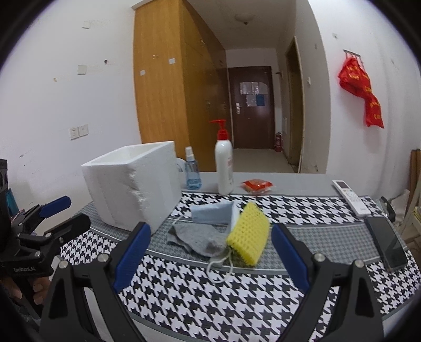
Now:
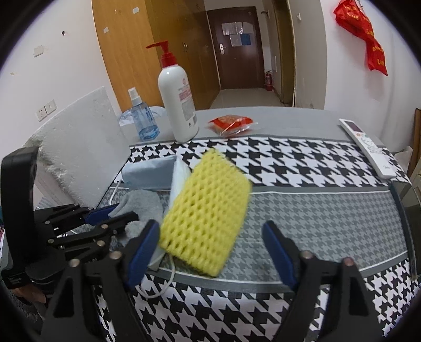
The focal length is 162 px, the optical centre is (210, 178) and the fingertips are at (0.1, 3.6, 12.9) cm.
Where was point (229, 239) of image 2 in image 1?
[259, 249]
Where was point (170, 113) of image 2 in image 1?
[220, 174]
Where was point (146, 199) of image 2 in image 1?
[208, 228]
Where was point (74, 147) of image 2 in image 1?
[153, 182]
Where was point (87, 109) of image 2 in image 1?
[163, 156]
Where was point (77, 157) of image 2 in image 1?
[153, 190]
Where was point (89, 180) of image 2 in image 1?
[156, 209]
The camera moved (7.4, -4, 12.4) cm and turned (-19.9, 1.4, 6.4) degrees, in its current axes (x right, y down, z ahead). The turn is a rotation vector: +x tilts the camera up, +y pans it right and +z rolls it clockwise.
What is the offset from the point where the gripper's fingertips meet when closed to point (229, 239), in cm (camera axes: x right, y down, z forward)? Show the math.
In image 1: (259, 249)
Lens distortion: too large to triangulate
Estimated depth: about 14.1 cm
Right of the camera: about 1.7 cm
Down from the camera: about 5.6 cm
From the fingertips = (right, down, depth) - fingertips = (1.7, 5.6, 14.1) - (0.1, 3.6, 12.9) = (1.6, 2.0, 1.2) cm
Is that point where the fingertips would close? no
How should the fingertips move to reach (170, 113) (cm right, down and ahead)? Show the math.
In image 1: (220, 174)
Lens distortion: small
Corrected for the turn = (220, 174) rotated by (19.9, -1.4, -6.4) degrees = (213, 114)
Parallax in x = 213 - 170 = 43 px
Pixels from centre = 213 - 210 = 3 px
Depth = (focal length * move right - pixels from centre * move ahead) / parallax = (162 * 7.4 - 3 * 12.4) / 43 = (1198.8 - 37.2) / 43 = 1161.6 / 43 = 27.0 cm
Right of the camera: about -7.3 cm
Down from the camera: about -11.9 cm
From the fingertips = (right, down, depth) - fingertips = (-7.3, -11.9, 27.0) - (0.1, 3.6, 12.9) = (-7.4, -15.5, 14.1) cm
Is that point where the fingertips would close? no
